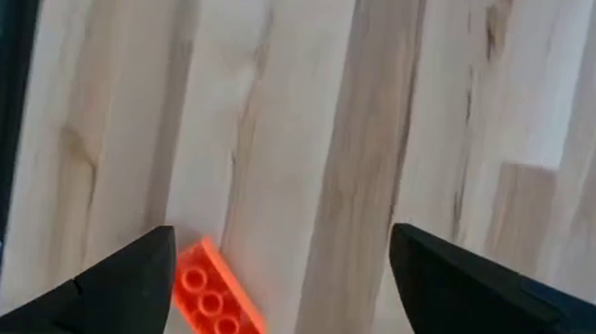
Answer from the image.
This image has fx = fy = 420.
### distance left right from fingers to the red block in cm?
left: 3.0

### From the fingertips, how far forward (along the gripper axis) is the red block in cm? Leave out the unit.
9.4

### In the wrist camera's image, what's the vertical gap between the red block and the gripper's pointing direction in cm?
down: 9.3

